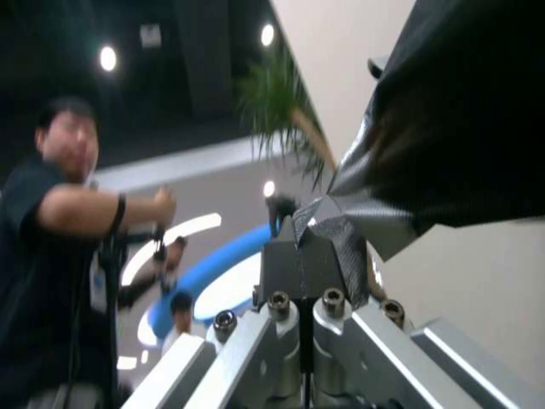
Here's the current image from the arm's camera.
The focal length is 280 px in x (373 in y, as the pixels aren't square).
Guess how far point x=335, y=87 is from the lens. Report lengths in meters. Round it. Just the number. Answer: 0.79
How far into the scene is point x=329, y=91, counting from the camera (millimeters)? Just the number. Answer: 837
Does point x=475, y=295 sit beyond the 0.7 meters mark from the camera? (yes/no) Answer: no
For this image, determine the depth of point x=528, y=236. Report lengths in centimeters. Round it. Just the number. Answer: 35
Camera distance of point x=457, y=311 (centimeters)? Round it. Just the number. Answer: 48
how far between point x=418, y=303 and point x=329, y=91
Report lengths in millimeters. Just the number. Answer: 509
